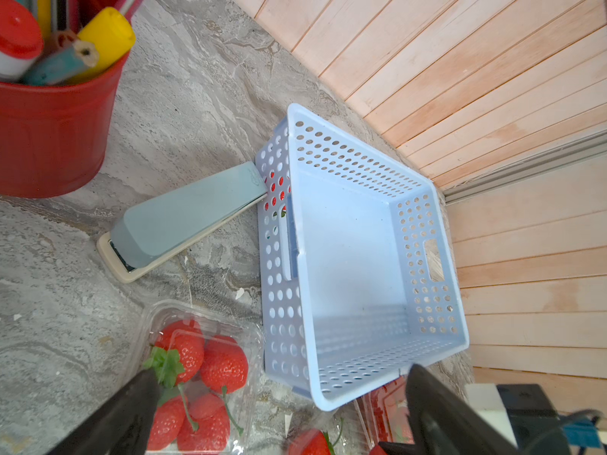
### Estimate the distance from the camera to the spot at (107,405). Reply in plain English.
The depth of the spot at (107,405) is 2.7 in.

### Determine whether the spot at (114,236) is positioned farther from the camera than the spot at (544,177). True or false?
False.

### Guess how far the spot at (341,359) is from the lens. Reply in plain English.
Seen from the camera, the spot at (341,359) lies at a depth of 12.6 in.

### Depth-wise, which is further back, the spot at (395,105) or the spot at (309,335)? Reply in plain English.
Of the two, the spot at (395,105) and the spot at (309,335), the farther is the spot at (395,105).

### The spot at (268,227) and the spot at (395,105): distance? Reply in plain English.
The distance separating the spot at (268,227) and the spot at (395,105) is roughly 17.2 in.

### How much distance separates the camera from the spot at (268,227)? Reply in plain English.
From the viewpoint of this photo, the spot at (268,227) is 10.4 in away.

